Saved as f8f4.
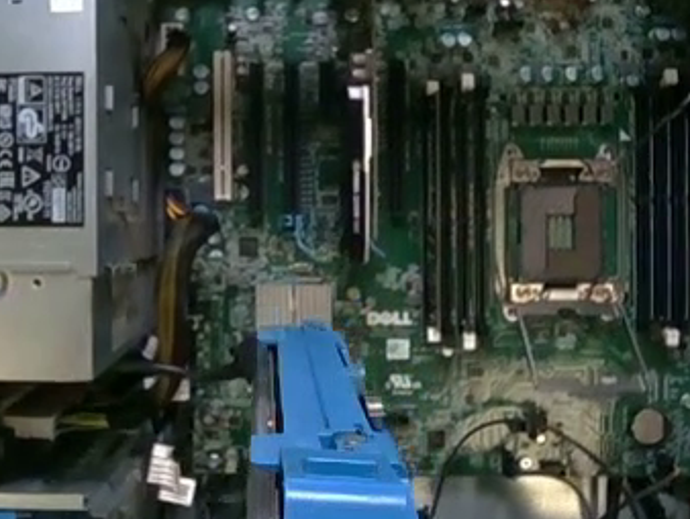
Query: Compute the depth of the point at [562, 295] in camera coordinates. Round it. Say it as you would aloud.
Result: nineteen inches
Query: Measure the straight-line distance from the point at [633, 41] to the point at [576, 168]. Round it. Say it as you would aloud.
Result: three inches
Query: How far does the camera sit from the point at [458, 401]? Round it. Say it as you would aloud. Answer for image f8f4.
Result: nineteen inches
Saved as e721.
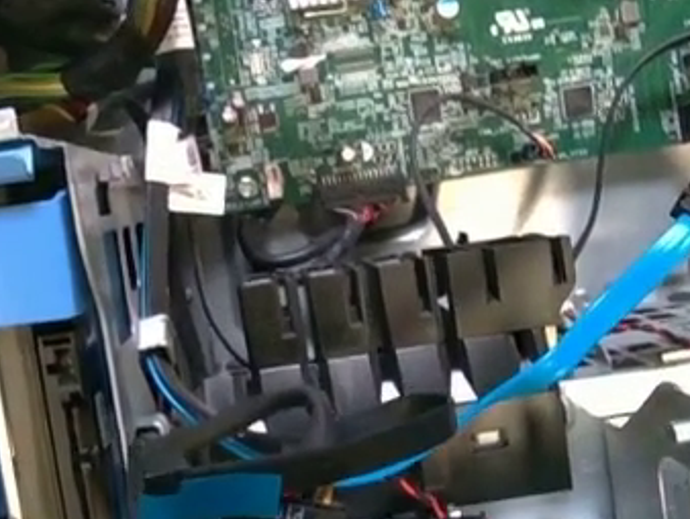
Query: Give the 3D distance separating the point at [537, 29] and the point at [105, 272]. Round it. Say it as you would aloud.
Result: eight inches
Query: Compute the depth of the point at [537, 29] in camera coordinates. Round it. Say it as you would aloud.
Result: twelve inches
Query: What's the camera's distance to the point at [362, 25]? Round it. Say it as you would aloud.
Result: twelve inches
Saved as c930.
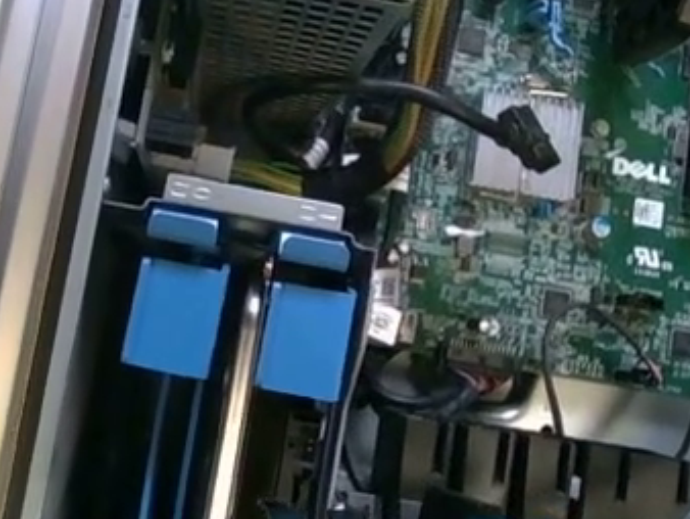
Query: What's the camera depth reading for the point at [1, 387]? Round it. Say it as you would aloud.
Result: thirteen inches
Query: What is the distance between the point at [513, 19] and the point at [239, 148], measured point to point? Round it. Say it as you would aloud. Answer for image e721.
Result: five inches
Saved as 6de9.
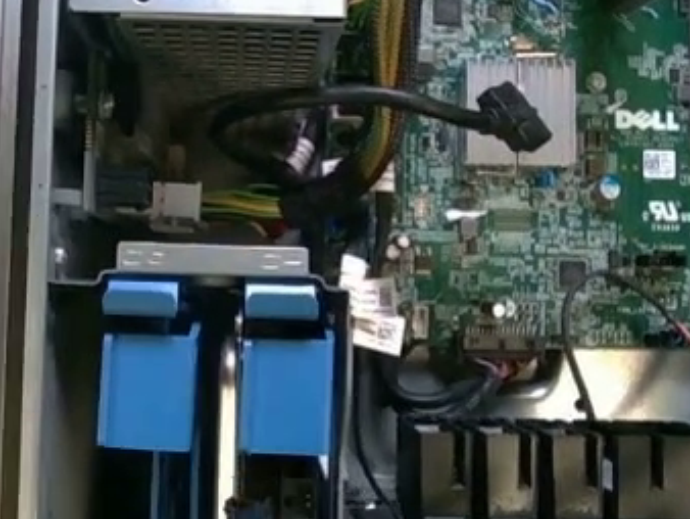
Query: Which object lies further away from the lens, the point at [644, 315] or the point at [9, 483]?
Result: the point at [644, 315]
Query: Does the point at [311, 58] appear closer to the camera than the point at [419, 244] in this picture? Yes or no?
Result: yes
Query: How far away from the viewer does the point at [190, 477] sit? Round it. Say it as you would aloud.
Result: eight inches
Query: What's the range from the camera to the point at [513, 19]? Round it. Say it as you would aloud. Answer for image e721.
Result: twelve inches
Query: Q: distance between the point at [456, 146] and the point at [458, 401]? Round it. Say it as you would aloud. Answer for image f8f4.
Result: six inches
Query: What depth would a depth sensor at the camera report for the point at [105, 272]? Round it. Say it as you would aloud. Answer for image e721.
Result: eight inches
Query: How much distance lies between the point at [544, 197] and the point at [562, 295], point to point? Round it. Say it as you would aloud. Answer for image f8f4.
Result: two inches
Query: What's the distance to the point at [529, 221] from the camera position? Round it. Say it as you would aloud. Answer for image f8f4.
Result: nineteen inches
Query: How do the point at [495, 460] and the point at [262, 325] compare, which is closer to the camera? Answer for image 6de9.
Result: the point at [262, 325]
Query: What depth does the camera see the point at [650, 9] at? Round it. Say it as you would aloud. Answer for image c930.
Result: thirteen inches
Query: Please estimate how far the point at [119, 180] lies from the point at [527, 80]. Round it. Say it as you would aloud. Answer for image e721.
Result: seven inches
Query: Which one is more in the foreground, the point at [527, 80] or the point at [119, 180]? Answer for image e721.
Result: the point at [119, 180]
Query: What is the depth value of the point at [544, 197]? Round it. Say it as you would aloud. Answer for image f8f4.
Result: nineteen inches
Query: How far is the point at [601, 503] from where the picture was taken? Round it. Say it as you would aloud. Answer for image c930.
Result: eleven inches
